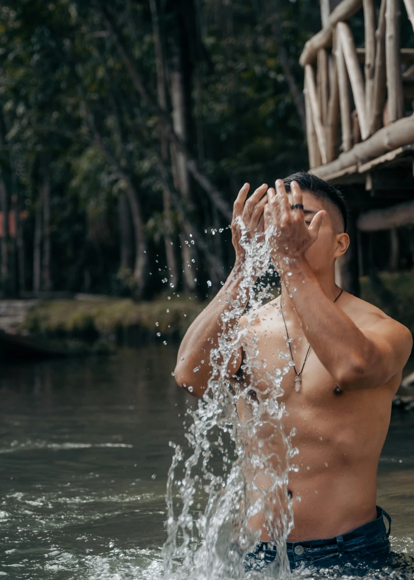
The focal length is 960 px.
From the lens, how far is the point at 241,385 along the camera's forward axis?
3659mm

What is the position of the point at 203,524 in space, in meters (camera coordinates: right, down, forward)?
(-0.02, 1.03, 4.19)

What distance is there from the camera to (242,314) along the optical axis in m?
3.88

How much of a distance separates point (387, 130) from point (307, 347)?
160 inches

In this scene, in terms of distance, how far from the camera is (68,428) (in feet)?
30.7

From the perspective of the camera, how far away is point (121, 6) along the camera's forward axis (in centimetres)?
2182

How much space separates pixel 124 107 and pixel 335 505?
2025 cm

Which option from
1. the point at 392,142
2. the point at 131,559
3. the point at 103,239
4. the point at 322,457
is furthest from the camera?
the point at 103,239

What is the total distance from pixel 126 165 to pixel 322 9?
41.6ft

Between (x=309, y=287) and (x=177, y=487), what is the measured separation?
3.57m

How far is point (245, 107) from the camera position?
84.1ft

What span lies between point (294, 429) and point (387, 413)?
355mm

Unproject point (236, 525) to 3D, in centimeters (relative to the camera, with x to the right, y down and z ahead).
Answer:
(12, 91, 372)

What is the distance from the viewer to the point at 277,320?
3680 mm

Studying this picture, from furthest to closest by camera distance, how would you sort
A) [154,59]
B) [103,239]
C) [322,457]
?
[103,239] > [154,59] > [322,457]

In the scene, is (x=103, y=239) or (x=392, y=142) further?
(x=103, y=239)

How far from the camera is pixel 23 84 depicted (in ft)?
77.4

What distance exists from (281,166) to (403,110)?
58.1 ft

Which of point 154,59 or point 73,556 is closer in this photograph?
point 73,556

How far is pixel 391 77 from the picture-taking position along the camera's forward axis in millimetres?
7363

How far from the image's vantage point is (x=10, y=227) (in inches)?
1297

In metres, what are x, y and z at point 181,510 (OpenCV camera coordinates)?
(-0.15, 1.32, 5.74)
